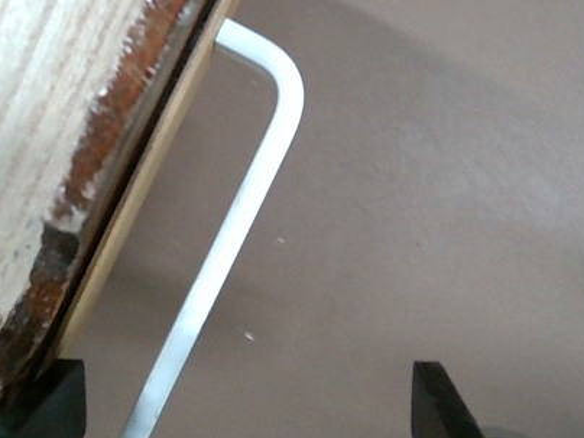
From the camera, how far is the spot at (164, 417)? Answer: That's 12.1 inches.
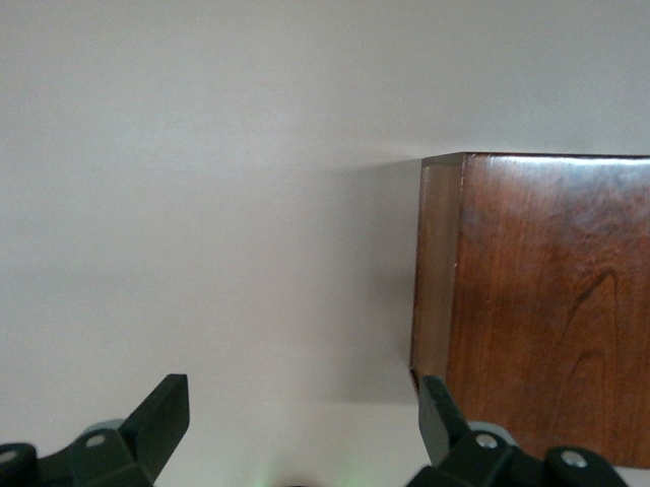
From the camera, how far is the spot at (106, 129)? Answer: That's 23.6 inches.
